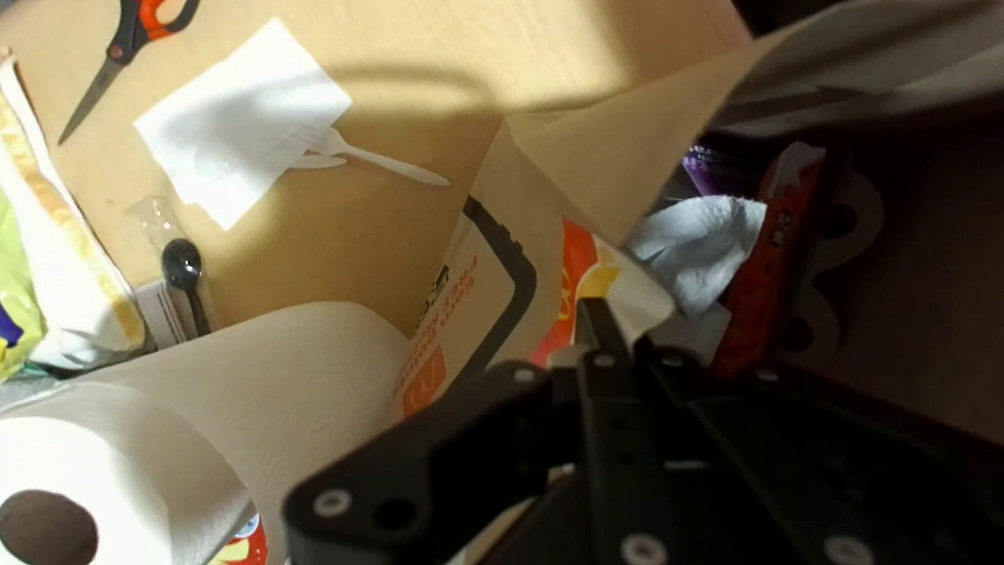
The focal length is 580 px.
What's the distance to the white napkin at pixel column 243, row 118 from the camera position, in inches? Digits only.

20.4

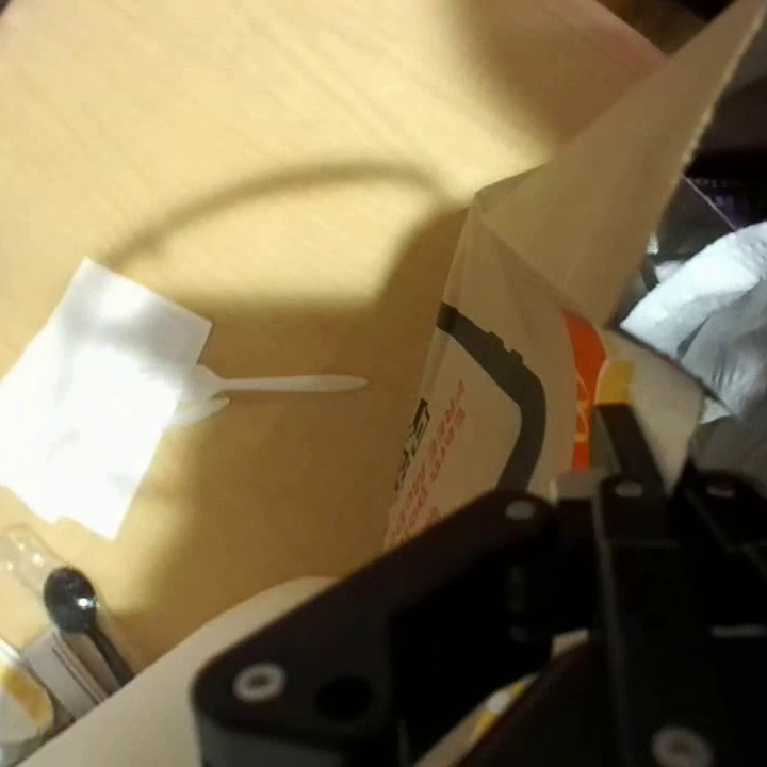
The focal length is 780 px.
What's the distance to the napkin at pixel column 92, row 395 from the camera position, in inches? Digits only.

21.2

